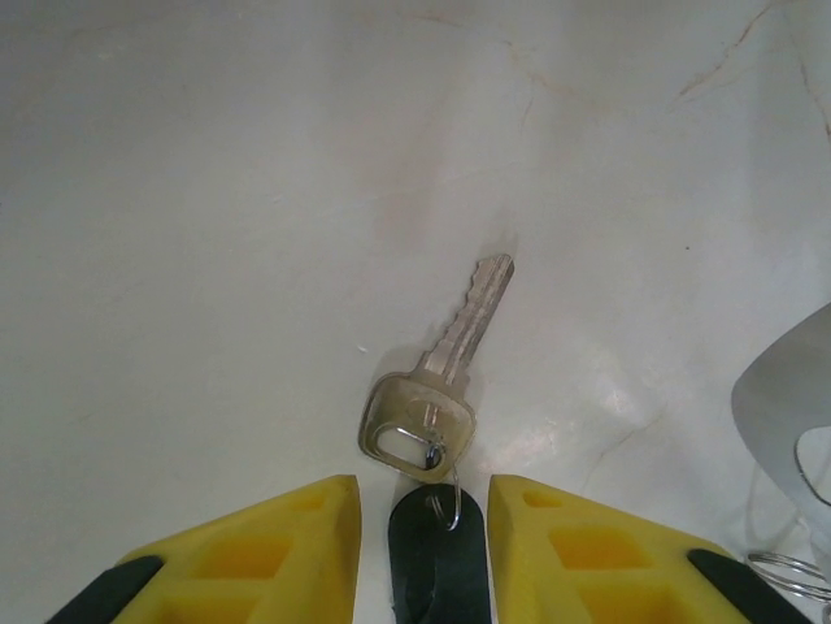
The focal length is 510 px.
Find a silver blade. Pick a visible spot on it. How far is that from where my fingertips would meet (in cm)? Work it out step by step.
Where the fingertips would meet: at (424, 501), depth: about 9.4 cm
Silver blade: at (451, 354), depth: about 11.5 cm
Forward = object depth - fingertip depth = 11.5 - 9.4 = 2.1 cm
Right of the fingertips: about 0.6 cm
Down from the fingertips: about -2.5 cm
Total distance = sqrt(forward^2 + right^2 + down^2) = sqrt(2.1^2 + 0.6^2 + (-2.5)^2) = 3.3 cm
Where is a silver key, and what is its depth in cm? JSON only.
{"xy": [420, 403], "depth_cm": 11.3}
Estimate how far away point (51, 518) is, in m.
0.101
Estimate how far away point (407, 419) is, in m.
0.112
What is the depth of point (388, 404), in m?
0.111
